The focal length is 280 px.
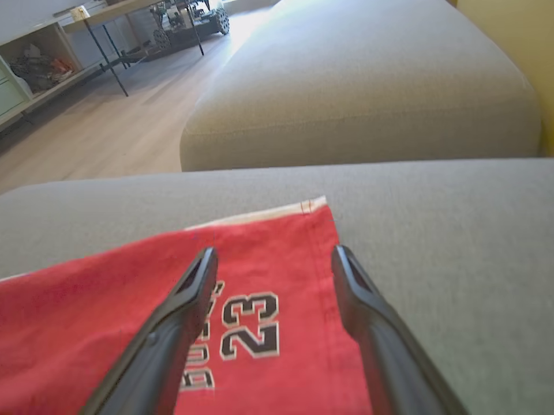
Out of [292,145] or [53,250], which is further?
[292,145]

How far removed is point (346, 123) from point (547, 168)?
0.256m

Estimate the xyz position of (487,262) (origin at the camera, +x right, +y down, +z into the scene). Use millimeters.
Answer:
(115, 30, 153)

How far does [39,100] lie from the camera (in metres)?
1.923

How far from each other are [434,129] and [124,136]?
4.926 feet

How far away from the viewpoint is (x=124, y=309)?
0.506ft

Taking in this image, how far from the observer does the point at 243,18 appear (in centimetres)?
310.3

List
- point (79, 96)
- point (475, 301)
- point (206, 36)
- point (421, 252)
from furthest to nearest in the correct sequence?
point (206, 36)
point (79, 96)
point (421, 252)
point (475, 301)

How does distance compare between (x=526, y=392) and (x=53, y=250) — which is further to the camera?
(x=53, y=250)

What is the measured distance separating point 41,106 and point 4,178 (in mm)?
1179

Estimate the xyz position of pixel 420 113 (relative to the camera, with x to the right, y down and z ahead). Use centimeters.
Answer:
(19.7, -12.8, 40.3)

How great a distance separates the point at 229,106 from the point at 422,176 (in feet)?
1.181

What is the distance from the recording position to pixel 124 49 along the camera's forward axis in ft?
8.992

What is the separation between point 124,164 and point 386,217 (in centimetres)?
132.6

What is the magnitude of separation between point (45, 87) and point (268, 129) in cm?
232.1

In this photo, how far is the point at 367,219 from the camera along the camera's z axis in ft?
0.647

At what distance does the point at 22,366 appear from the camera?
0.134 meters

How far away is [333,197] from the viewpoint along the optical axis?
22.4 centimetres

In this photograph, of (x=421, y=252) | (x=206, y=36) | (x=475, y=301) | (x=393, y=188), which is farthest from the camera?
(x=206, y=36)

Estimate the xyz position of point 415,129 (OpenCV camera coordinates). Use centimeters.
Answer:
(19.3, -10.8, 40.9)

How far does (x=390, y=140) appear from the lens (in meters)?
0.420

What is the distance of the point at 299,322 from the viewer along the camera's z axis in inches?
5.25
